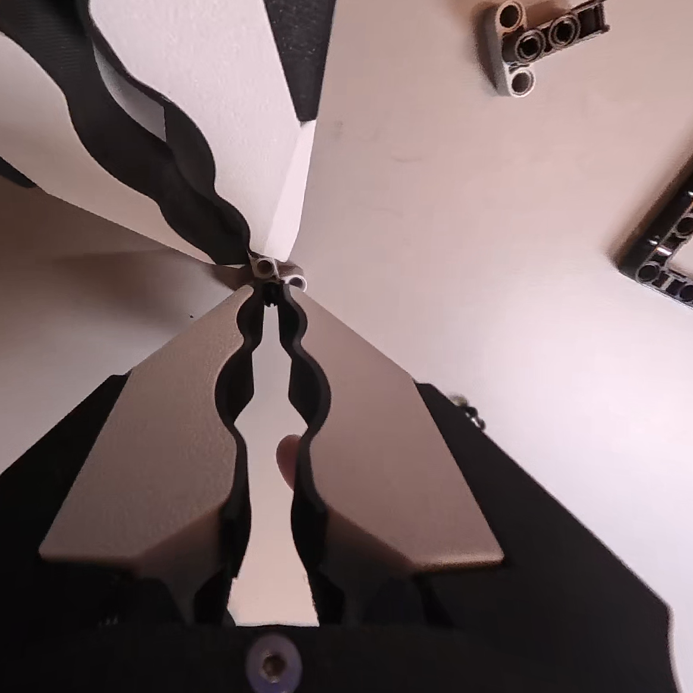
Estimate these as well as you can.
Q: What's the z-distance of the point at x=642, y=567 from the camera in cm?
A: 24.2 centimetres
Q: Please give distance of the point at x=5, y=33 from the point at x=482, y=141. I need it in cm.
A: 12.3 centimetres
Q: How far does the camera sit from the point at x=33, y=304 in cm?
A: 15.2 centimetres
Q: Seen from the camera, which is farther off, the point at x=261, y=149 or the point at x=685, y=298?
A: the point at x=685, y=298
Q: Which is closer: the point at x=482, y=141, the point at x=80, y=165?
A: the point at x=80, y=165
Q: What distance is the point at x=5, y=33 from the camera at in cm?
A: 6.4 centimetres
